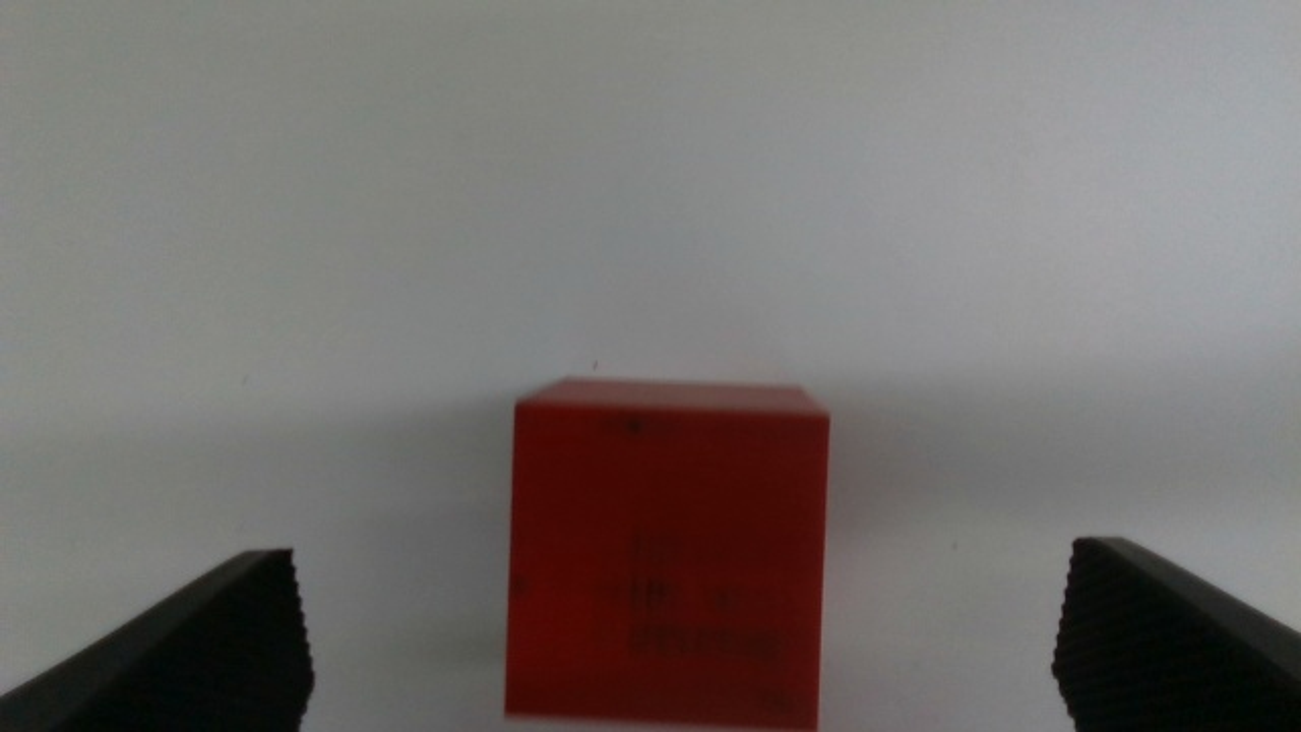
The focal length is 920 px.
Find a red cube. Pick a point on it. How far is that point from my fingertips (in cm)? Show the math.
Where the fingertips would meet: at (701, 609), depth ~ 11.9 cm
Red cube: at (671, 499), depth ~ 15.3 cm
Ahead = object depth - fingertip depth = 15.3 - 11.9 = 3.4 cm
Right of the fingertips ~ -0.3 cm
Down from the fingertips ~ -0.9 cm
Distance = sqrt(ahead**2 + right**2 + down**2) = sqrt(3.4**2 + (-0.3)**2 + (-0.9)**2) = 3.5 cm
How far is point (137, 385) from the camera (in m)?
0.210
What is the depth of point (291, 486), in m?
0.208
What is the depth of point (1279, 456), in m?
0.190
